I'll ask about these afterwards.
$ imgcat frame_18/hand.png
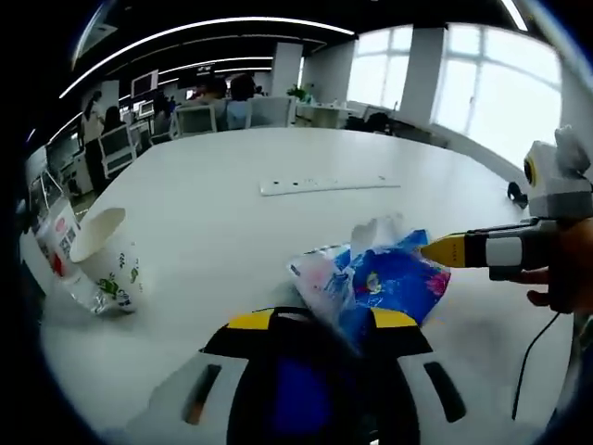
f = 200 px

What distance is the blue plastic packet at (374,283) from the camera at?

~13.6 centimeters.

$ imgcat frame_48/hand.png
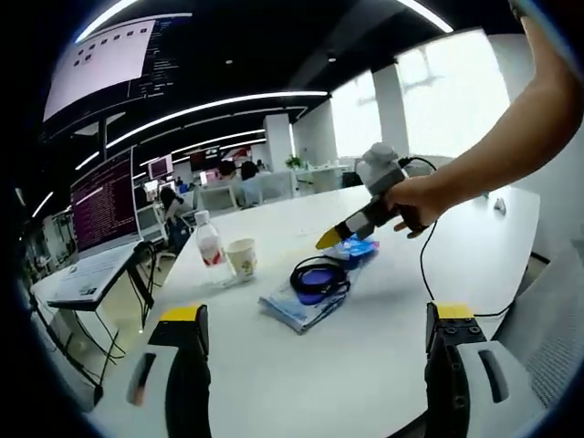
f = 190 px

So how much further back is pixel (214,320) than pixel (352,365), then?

~9.9 centimeters.

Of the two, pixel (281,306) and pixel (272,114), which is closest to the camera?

Pixel (281,306).

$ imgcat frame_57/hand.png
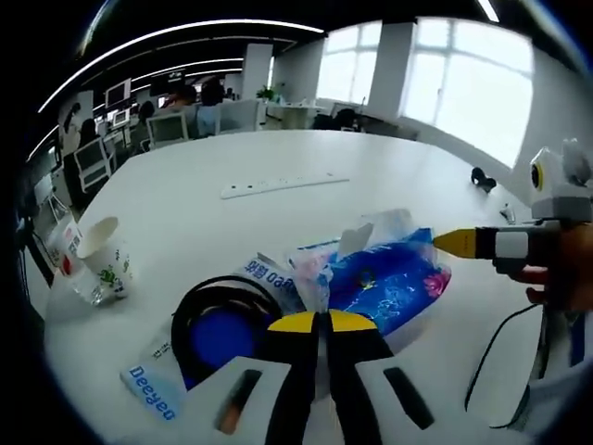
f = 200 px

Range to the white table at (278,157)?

~53.1 centimeters.

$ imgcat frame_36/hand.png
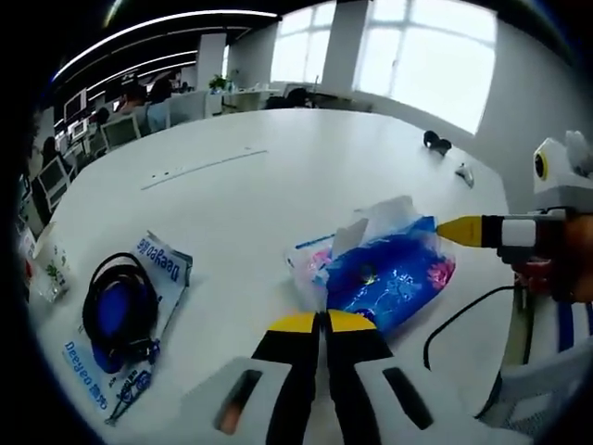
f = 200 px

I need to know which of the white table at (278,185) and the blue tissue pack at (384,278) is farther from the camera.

The white table.

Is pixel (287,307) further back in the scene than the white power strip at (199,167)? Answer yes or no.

No.

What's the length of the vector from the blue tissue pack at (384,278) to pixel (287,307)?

~8.7 centimeters.

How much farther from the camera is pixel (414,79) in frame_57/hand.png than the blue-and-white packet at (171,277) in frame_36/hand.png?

169.6 centimeters.

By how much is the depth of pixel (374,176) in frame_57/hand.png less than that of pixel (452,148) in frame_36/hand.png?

53.4 centimeters.

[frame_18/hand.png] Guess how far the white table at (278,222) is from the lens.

~24.8 centimeters.

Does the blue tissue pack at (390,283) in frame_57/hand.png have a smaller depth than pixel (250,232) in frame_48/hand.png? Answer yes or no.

Yes.

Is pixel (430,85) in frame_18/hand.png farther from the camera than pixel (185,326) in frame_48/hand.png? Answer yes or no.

Yes.

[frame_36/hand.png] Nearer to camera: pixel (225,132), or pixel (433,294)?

Pixel (433,294).

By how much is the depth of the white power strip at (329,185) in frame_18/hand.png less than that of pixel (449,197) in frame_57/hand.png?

15.0 centimeters.

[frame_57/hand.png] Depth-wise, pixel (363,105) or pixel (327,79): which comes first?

Pixel (363,105).

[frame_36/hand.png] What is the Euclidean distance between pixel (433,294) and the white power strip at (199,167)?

~42.9 centimeters.

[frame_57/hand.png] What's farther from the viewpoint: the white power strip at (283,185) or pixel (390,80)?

Pixel (390,80).

